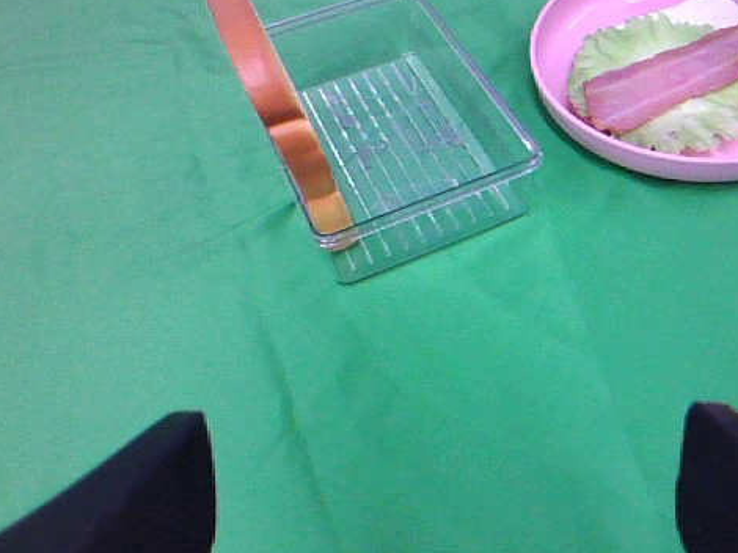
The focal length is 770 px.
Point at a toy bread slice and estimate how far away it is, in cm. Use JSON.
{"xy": [263, 73], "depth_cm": 36.3}
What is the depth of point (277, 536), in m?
0.354
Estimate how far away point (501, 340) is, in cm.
40.8
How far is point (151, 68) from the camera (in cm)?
56.8
